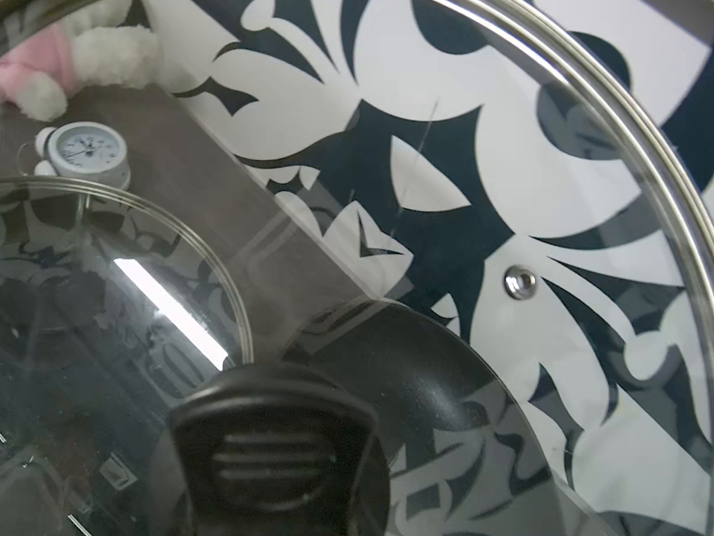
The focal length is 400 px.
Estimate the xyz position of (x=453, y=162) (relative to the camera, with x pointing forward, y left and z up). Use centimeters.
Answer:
(47.8, -10.1, 10.9)

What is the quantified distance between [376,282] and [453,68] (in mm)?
272

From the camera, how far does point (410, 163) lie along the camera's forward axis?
0.500 meters

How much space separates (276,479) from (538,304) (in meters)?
0.477

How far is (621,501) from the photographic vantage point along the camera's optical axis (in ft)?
1.835

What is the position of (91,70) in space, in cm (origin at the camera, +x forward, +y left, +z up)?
(44.9, 32.7, 22.7)

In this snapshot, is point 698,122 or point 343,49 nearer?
point 698,122

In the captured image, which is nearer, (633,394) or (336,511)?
(336,511)

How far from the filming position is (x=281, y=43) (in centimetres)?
50.8

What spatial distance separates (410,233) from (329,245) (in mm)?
130

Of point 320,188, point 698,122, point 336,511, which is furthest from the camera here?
point 320,188

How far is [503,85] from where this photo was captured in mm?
427

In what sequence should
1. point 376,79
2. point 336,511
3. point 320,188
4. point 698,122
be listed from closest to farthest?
point 336,511
point 698,122
point 376,79
point 320,188

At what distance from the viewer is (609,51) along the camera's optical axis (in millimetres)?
381

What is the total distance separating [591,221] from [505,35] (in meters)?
0.344

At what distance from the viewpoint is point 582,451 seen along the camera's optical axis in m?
0.556

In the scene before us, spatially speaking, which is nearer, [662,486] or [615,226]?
[615,226]

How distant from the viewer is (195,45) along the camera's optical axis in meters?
0.568

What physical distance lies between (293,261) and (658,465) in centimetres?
47.6

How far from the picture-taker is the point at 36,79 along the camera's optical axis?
1.332 ft

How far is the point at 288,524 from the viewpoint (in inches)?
2.89

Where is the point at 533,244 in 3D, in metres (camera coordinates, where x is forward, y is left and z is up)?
(0.475, -0.183, 0.022)

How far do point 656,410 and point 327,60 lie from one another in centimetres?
51.6
